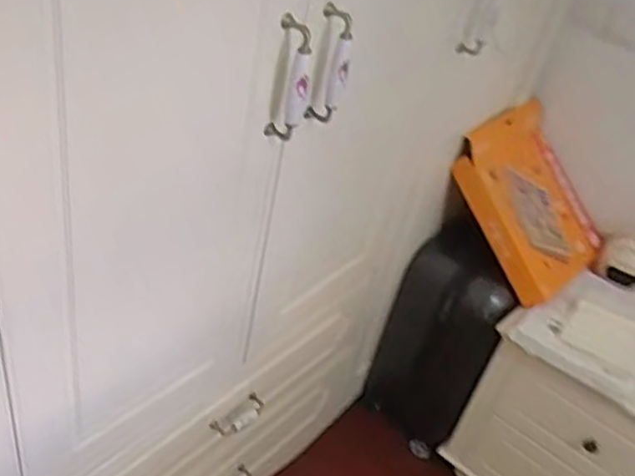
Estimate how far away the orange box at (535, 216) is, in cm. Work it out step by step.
Edge pixels: (482, 122), (564, 287)
Physical size: about 37.5 cm
Size in the image = sqrt((564 - 482)^2 + (287 - 122)^2) = 184 px
Focal length: about 660 px
Depth = focal length * physical size / size in the image = 660 * 37.5 / 184 = 134.5 cm
